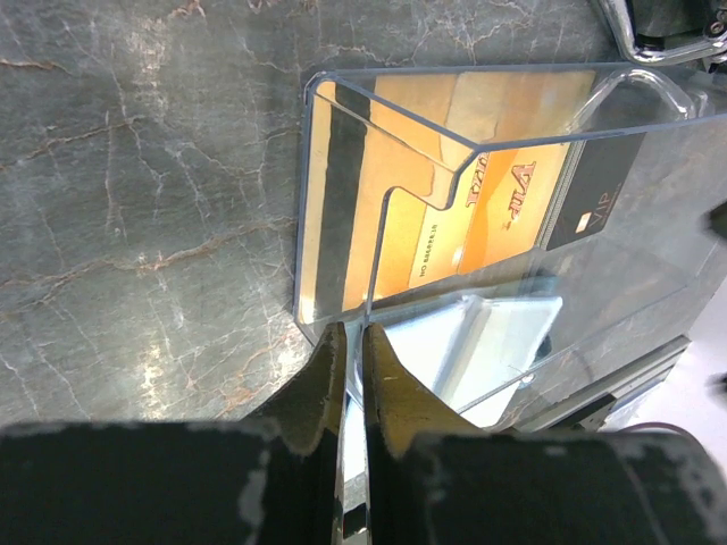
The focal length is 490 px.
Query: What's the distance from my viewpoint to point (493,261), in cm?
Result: Roughly 23.4 cm from the viewpoint.
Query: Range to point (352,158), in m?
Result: About 0.156 m from the camera.
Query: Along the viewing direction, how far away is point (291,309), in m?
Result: Around 0.181 m.
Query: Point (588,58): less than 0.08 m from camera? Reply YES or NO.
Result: NO.
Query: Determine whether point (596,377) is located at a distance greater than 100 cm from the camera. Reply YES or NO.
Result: NO.
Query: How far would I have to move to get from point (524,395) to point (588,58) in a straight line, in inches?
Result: Somewhere around 10.3 in.
